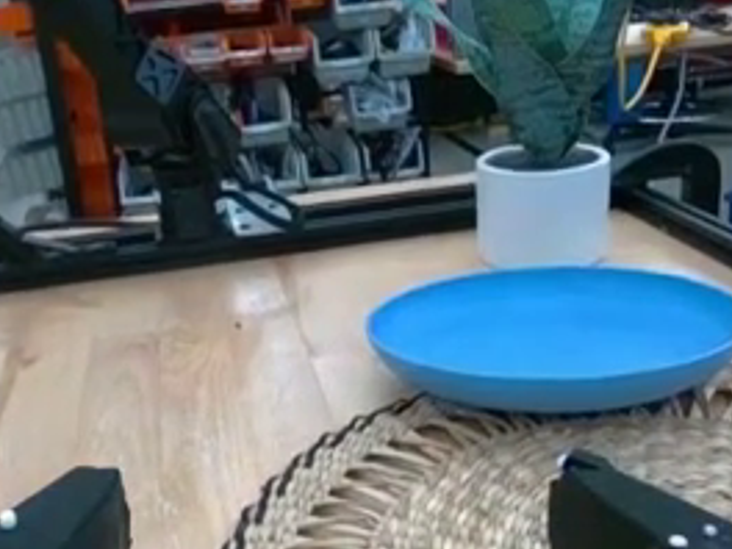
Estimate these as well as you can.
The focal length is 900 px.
Which is further off, the spot at pixel (231,289) or the spot at pixel (350,1)? The spot at pixel (350,1).
From this vantage point, how far off is the spot at pixel (544,242), in centimeters? A rough figure will do. 67 cm.
Distance of the spot at pixel (530,431) from camera < 32 cm? (yes/no) No.
Let me check the distance from the spot at pixel (220,142) to the spot at pixel (386,345). Answer in centimeters. A rough figure will do. 30 cm.
